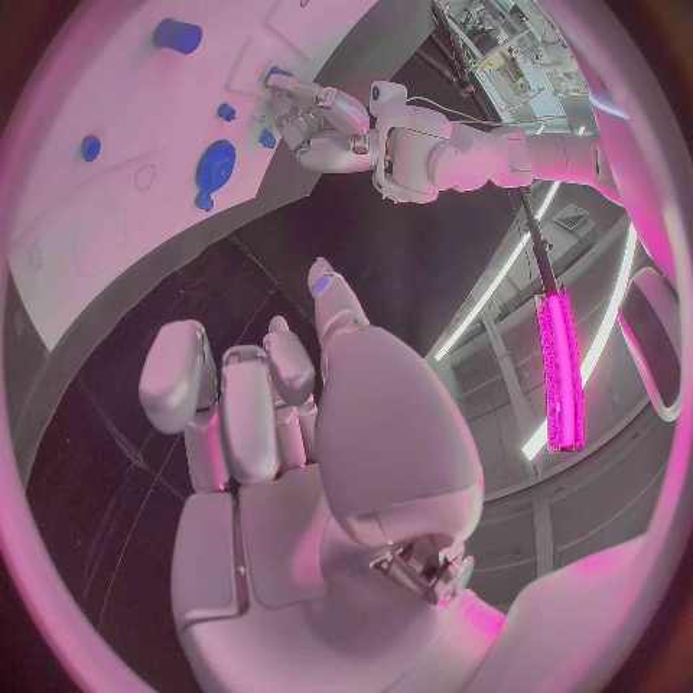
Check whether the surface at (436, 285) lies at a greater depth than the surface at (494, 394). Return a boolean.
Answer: False
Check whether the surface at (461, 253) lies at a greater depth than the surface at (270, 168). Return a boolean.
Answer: True
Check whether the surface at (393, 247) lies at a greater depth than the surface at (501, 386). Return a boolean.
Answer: False
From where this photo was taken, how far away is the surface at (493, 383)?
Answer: 89.2 inches
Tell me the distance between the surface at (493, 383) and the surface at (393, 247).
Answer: 95.1 inches
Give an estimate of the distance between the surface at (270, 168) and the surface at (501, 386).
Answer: 122.7 inches
